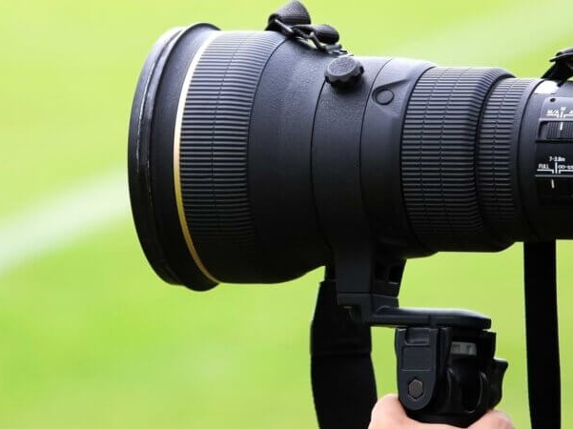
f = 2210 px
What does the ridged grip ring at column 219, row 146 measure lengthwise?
0.15 m
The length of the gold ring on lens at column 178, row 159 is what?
0.15 m
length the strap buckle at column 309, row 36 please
0.05 m
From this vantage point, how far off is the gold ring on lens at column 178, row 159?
1.37 m
